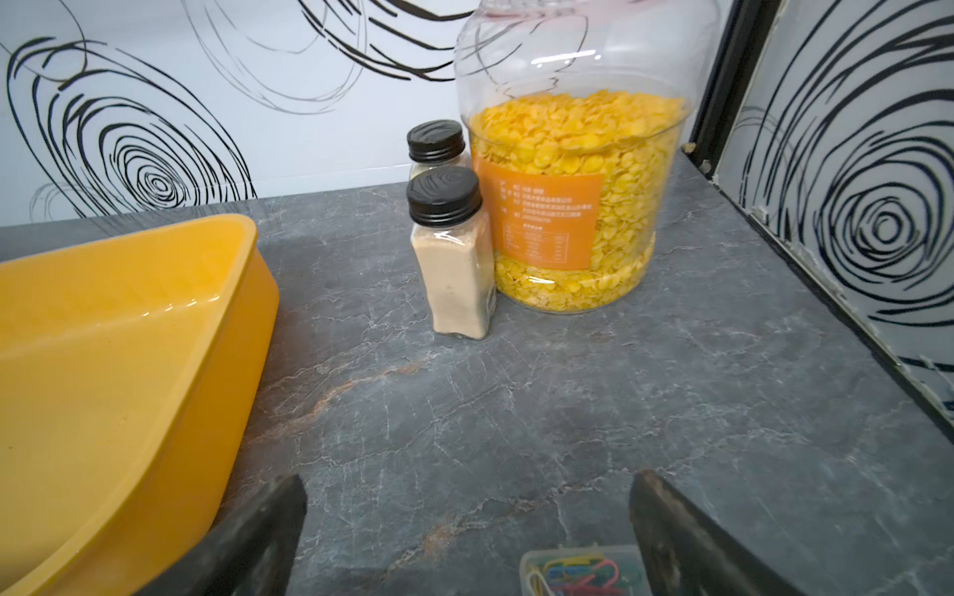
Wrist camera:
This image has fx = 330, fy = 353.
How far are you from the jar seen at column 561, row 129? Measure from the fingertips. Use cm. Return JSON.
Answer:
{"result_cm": 16.2}
